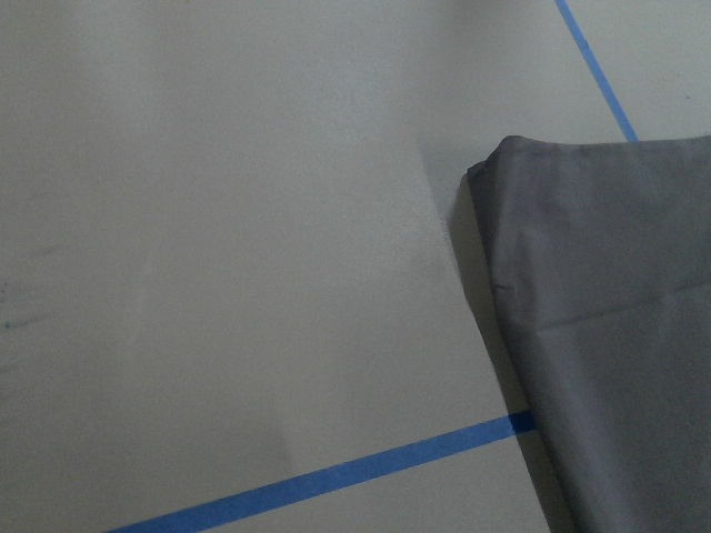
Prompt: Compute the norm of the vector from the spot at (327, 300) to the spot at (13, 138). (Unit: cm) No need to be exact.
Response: Around 18 cm

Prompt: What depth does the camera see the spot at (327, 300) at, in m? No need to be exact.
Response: Around 0.26 m

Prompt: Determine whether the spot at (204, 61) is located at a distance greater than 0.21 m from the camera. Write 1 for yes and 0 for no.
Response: 1

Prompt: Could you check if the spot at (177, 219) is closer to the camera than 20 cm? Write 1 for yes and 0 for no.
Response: 0

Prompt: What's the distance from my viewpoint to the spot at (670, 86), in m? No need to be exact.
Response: Around 0.39 m

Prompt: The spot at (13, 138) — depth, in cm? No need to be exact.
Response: Around 26 cm

